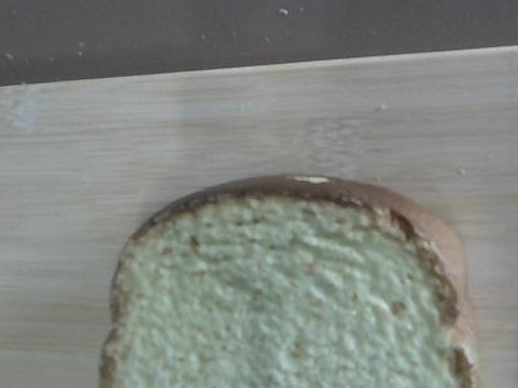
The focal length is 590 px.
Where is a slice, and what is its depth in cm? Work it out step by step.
Position in the image: (297, 300)
Edges: (111, 300), (463, 300)
Apparent size = 463 - 111 = 352 px
Actual size ≈ 9.0 cm
Distance = focal length × actual size / apparent size = 590 × 9.0 / 352 = 15.1 cm
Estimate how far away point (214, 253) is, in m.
0.148
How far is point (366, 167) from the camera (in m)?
0.177
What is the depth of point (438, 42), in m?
0.186
